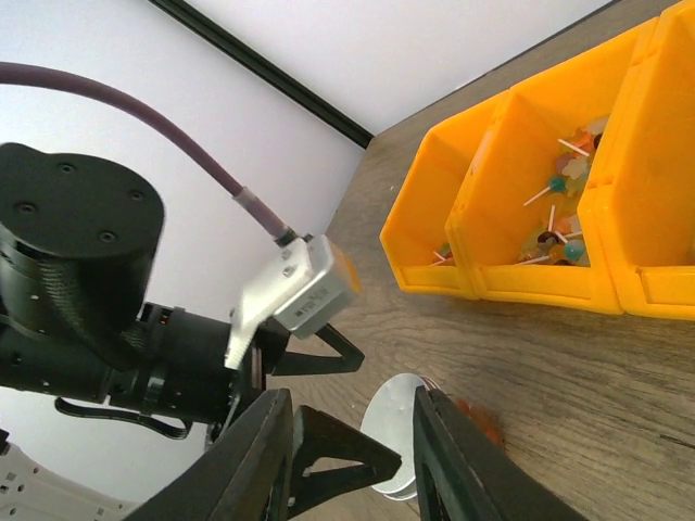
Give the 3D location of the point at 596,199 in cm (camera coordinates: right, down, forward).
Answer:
(13.7, -3.3, 22.9)

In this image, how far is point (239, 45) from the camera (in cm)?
85.0

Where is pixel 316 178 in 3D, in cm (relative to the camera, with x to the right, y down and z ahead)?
(-6.4, -18.2, 94.0)

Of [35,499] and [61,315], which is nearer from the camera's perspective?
[61,315]

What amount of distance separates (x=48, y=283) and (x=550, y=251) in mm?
314

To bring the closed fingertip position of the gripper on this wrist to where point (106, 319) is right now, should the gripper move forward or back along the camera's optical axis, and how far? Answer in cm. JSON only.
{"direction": "forward", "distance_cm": 7.5}

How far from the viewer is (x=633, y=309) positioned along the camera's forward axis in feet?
0.764

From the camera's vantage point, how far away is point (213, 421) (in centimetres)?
22.4

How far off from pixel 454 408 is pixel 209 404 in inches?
6.78

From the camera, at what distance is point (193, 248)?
0.836m

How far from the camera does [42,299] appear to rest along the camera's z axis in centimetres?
15.5

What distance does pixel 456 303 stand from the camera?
0.417 metres

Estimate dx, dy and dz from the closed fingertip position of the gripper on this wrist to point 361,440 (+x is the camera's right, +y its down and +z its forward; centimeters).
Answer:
(0.6, 5.7, 11.9)

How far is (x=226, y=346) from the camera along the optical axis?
0.225 metres

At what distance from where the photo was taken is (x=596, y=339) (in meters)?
0.277

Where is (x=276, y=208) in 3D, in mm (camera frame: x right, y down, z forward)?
(-147, -110, 903)

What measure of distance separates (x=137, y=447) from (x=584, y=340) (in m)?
0.813

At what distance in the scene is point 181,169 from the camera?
0.828 meters

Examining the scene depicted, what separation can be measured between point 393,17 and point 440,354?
0.501m

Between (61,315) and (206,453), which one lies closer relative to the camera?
(206,453)

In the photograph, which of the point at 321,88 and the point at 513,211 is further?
the point at 321,88

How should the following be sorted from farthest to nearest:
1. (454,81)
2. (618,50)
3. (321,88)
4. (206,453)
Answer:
1. (321,88)
2. (454,81)
3. (618,50)
4. (206,453)

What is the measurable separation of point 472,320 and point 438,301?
63 millimetres

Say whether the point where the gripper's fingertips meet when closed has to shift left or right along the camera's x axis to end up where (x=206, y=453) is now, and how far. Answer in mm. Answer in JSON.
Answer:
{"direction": "left", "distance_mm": 23}

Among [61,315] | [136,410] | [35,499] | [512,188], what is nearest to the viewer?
[61,315]

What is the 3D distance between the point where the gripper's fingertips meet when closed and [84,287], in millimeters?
114

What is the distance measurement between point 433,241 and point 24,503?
46.4 centimetres
